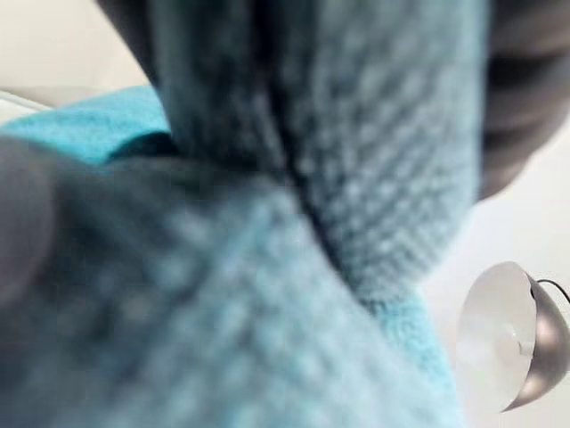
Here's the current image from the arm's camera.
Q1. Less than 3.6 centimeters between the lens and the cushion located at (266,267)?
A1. Nope.

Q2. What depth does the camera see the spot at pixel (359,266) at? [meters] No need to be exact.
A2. Roughly 0.07 meters.

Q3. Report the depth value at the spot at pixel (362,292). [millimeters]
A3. Approximately 75 millimeters.

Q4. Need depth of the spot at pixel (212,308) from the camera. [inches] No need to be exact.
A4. 2 inches or so.

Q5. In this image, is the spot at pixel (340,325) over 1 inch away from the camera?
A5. Yep.

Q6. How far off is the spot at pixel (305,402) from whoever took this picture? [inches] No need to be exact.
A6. Depth: 2 inches.

